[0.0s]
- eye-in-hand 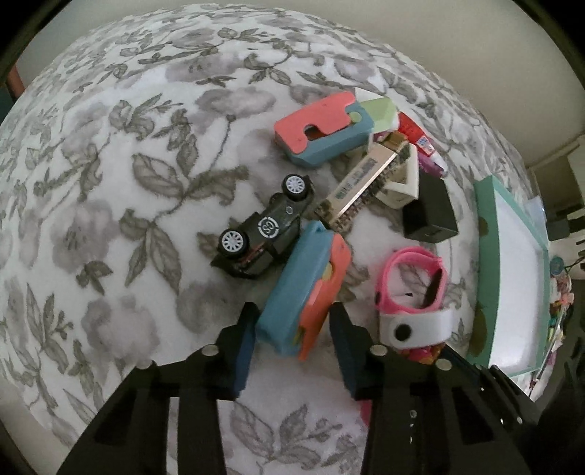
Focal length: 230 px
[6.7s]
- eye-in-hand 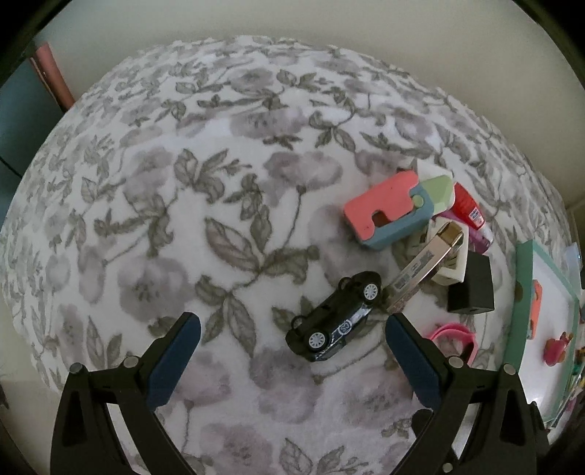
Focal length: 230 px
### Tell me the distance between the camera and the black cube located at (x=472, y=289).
roughly 13.6 cm

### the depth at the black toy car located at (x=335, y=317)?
roughly 12.9 cm

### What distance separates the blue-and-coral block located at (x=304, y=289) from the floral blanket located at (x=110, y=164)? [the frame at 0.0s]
roughly 17.2 cm

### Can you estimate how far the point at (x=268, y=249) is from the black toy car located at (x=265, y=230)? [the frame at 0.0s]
roughly 1.0 cm

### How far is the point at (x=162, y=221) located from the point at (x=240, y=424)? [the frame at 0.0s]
roughly 14.1 cm

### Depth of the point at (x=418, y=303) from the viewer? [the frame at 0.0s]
roughly 15.4 cm

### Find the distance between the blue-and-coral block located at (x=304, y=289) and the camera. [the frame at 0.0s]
roughly 10.5 cm

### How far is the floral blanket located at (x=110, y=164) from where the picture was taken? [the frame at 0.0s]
roughly 12.4 cm

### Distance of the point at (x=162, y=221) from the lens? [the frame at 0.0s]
roughly 12.7 cm

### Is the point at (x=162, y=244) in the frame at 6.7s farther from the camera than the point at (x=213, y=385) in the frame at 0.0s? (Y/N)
Y

